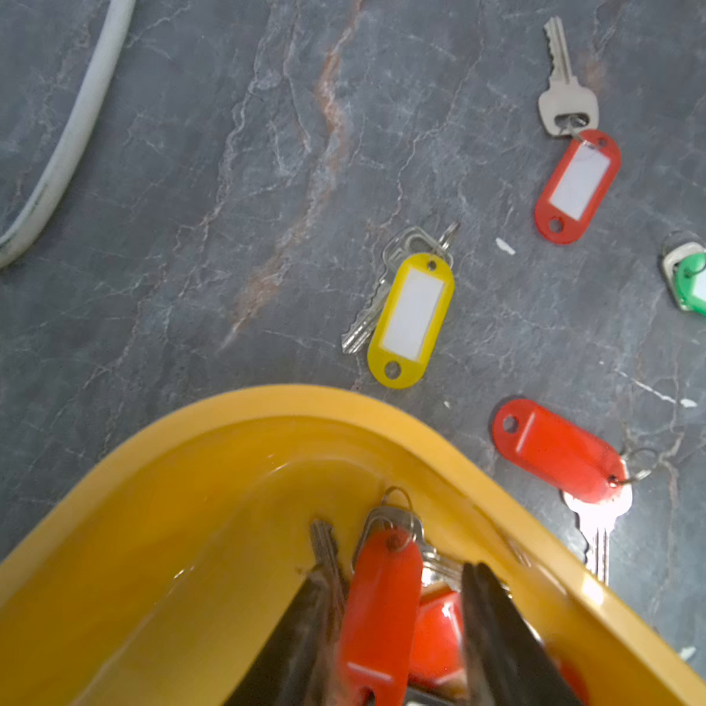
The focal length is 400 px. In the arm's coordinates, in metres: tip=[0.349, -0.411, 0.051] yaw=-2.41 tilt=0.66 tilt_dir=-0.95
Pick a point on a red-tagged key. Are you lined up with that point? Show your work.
Red-tagged key: at (540, 442)
Going straight down, the gripper lands at: (389, 544)
Error right in the picture ≈ 0.055 m
Error up in the picture ≈ 0.030 m
Picture right, in the arm's axes = (cos(yaw), sin(yaw)) = (cos(-2.41), sin(-2.41)) = (-0.744, -0.668)
Picture up, in the arm's axes = (-sin(yaw), cos(yaw)) = (0.668, -0.744)
Move = error right × picture right + error up × picture up = 0.055 × (-0.744, -0.668) + 0.030 × (0.668, -0.744) = (-0.021, -0.059) m
Goal = tip + move = (0.349, -0.411) + (-0.021, -0.059) = (0.328, -0.470) m
Length of the move = √((-0.021)² + (-0.059)²) = 0.063 m
Lined up (within 0.02 m)? 0.063 ≥ 0.02, so no
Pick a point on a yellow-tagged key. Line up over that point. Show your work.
Yellow-tagged key: at (399, 351)
Going straight down, the gripper lands at: (389, 544)
Error right in the picture ≈ 0.003 m
Error up in the picture ≈ 0.060 m
Picture right, in the arm's axes = (cos(yaw), sin(yaw)) = (cos(-2.41), sin(-2.41)) = (-0.744, -0.668)
Picture up, in the arm's axes = (-sin(yaw), cos(yaw)) = (0.668, -0.744)
Move = error right × picture right + error up × picture up = 0.003 × (-0.744, -0.668) + 0.060 × (0.668, -0.744) = (0.038, -0.047) m
Goal = tip + move = (0.349, -0.411) + (0.038, -0.047) = (0.387, -0.458) m
Length of the move = √(0.038² + (-0.047)²) = 0.060 m
Lined up to begin with (within 0.02 m)? 0.060 ≥ 0.02, so no
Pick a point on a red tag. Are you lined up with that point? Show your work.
Red tag: at (580, 182)
Going straight down, the gripper lands at: (389, 544)
Error right in the picture ≈ 0.077 m
Error up in the picture ≈ 0.126 m
Picture right, in the arm's axes = (cos(yaw), sin(yaw)) = (cos(-2.41), sin(-2.41)) = (-0.744, -0.668)
Picture up, in the arm's axes = (-sin(yaw), cos(yaw)) = (0.668, -0.744)
Move = error right × picture right + error up × picture up = 0.077 × (-0.744, -0.668) + 0.126 × (0.668, -0.744) = (0.027, -0.145) m
Goal = tip + move = (0.349, -0.411) + (0.027, -0.145) = (0.376, -0.556) m
Length of the move = √(0.027² + (-0.145)²) = 0.147 m
Lined up (within 0.02 m)? 0.147 ≥ 0.02, so no
